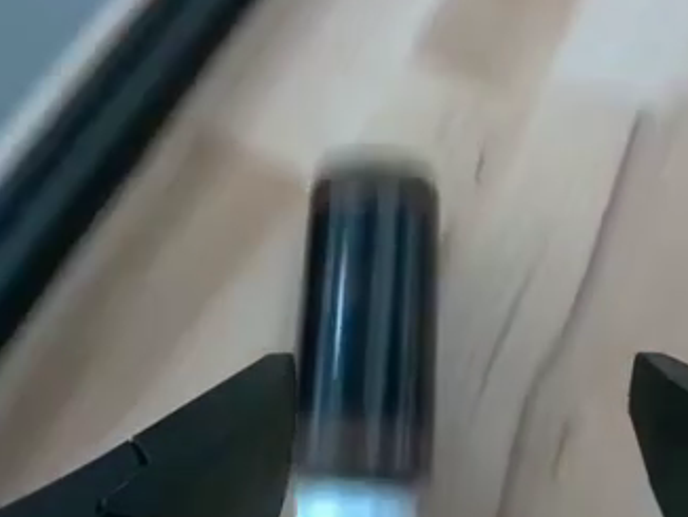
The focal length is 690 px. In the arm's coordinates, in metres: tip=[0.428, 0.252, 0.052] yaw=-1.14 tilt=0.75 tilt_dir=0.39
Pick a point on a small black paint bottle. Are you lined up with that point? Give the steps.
Small black paint bottle: pixel (361, 349)
Going straight down, the gripper lands at: (444, 426)
Error right in the picture ≈ -0.018 m
Error up in the picture ≈ 0.014 m
Picture right, in the arm's axes = (cos(yaw), sin(yaw)) = (cos(-1.14), sin(-1.14)) = (0.418, -0.909)
Picture up, in the arm's axes = (-sin(yaw), cos(yaw)) = (0.909, 0.418)
Move = error right × picture right + error up × picture up = -0.018 × (0.418, -0.909) + 0.014 × (0.909, 0.418) = (0.005, 0.022) m
Goal = tip + move = (0.428, 0.252) + (0.005, 0.022) = (0.433, 0.274) m
Length of the move = √(0.005² + 0.022²) = 0.023 m
Lined up (within 0.02 m)? 0.023 ≥ 0.02, so no
